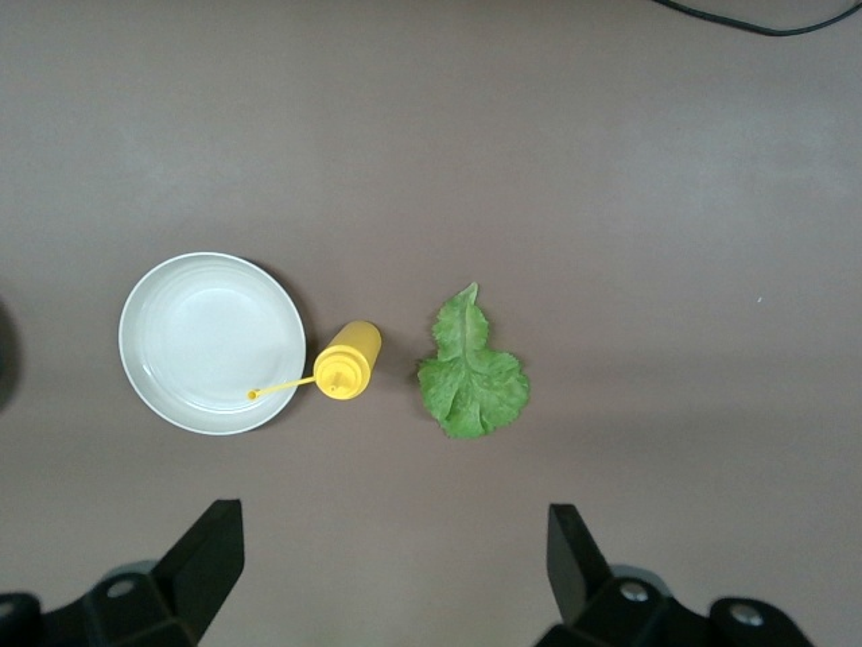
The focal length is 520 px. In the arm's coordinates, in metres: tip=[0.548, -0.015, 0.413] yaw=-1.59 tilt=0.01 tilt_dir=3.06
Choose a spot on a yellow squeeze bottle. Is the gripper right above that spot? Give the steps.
Yellow squeeze bottle: at (345, 363)
Spot straight below the gripper: (421, 331)
Offset right in the image ≈ -0.060 m
Offset up in the image ≈ -0.005 m
Image right, in the arm's axes = (cos(yaw), sin(yaw)) = (cos(-1.59), sin(-1.59)) = (-0.019, -1.000)
Image up, in the arm's axes = (-sin(yaw), cos(yaw)) = (1.000, -0.019)
Move = offset right · image right + offset up · image up = -0.060 · (-0.019, -1.000) + (-0.005) · (1.000, -0.019) = (-0.004, 0.060) m
New position = tip + move = (0.548, -0.015) + (-0.004, 0.060) = (0.544, 0.045) m
Distance to move = √((-0.004)² + 0.060²) = 0.060 m
Lined up (within 0.02 m)? 0.060 ≥ 0.02, so no
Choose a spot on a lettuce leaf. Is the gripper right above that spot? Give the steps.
Lettuce leaf: at (474, 384)
Spot straight below the gripper: (421, 331)
Offset right in the image ≈ 0.058 m
Offset up in the image ≈ -0.057 m
Image right, in the arm's axes = (cos(yaw), sin(yaw)) = (cos(-1.59), sin(-1.59)) = (-0.019, -1.000)
Image up, in the arm's axes = (-sin(yaw), cos(yaw)) = (1.000, -0.019)
Move = offset right · image right + offset up · image up = 0.058 · (-0.019, -1.000) + (-0.057) · (1.000, -0.019) = (-0.058, -0.057) m
New position = tip + move = (0.548, -0.015) + (-0.058, -0.057) = (0.490, -0.072) m
Distance to move = √((-0.058)² + (-0.057)²) = 0.081 m
Lined up (within 0.02 m)? 0.081 ≥ 0.02, so no
